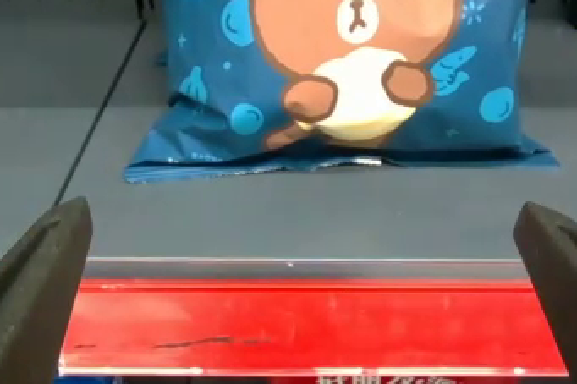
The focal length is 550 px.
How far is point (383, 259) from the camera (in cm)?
23.3
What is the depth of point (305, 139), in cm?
28.3
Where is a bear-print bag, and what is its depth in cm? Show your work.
Pixel: (347, 31)
Edge pixels: (167, 56), (522, 39)
Apparent size = sqrt((522 - 167)^2 + (56 - 39)^2) = 355 px
Physical size ≈ 17.2 cm
Distance from the camera = focal length * physical size / apparent size = 550 * 17.2 / 355 = 26.6 cm
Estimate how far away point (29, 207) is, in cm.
26.1
